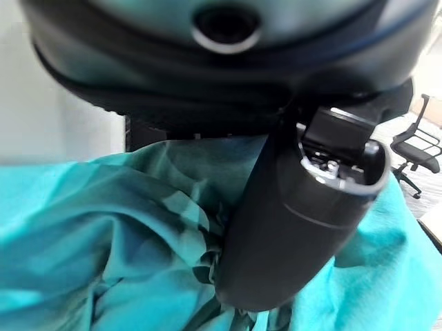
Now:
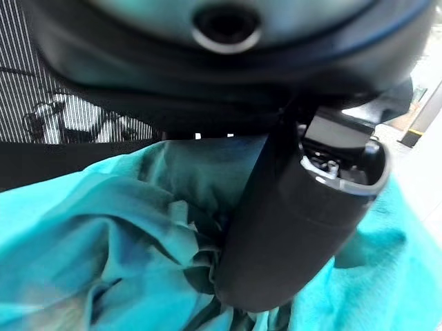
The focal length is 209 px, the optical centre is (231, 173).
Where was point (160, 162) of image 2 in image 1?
moved
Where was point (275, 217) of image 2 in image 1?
on the gripper
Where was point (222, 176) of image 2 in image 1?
moved
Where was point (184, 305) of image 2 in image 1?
moved
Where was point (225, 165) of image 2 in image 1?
moved
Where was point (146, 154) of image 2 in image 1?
on the gripper
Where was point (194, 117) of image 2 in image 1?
on the gripper
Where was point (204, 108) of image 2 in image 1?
on the gripper
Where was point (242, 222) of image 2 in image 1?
on the gripper
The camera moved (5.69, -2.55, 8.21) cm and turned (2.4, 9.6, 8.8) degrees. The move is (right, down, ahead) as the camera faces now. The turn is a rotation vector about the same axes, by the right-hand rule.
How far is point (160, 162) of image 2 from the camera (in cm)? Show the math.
In image 1: it moved, so can't triangulate
Estimated depth ≈ 9.3 cm
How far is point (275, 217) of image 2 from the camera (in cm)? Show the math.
In image 1: it moves with the camera, so can't triangulate
Estimated depth ≈ 6.8 cm
